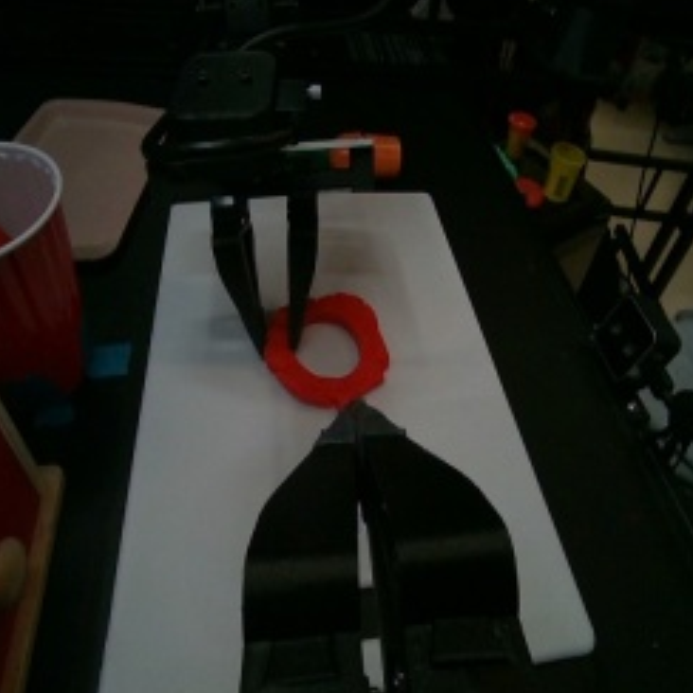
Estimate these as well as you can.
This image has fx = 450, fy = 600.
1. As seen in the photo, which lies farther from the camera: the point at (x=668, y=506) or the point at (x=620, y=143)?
point at (x=620, y=143)
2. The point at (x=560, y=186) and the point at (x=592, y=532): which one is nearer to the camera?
point at (x=592, y=532)
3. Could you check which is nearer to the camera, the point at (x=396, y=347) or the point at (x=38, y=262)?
point at (x=38, y=262)
